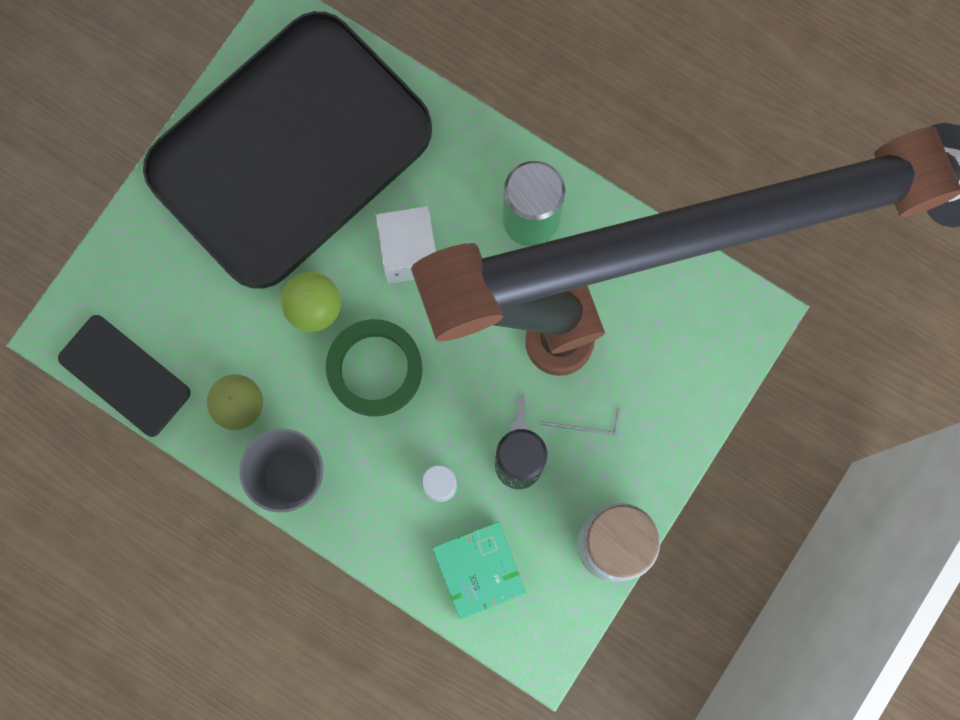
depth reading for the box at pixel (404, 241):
1.6 m
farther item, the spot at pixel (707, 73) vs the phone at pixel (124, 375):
the spot at pixel (707, 73)
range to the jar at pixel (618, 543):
1.5 m
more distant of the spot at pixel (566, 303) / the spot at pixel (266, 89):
the spot at pixel (266, 89)
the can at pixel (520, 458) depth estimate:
1.5 m
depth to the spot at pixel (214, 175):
1.7 m
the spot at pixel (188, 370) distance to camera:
1.6 m
